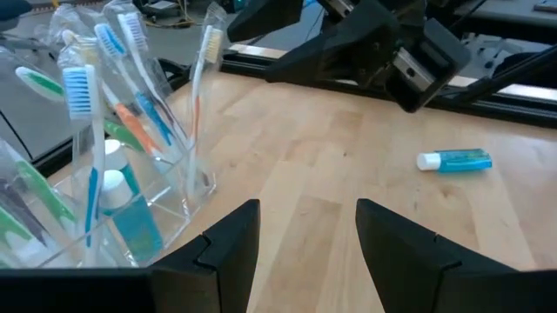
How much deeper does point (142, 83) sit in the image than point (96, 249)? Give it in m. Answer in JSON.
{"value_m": 0.059}
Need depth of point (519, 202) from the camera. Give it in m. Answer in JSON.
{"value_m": 0.326}
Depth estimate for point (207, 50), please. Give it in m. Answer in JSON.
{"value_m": 0.257}
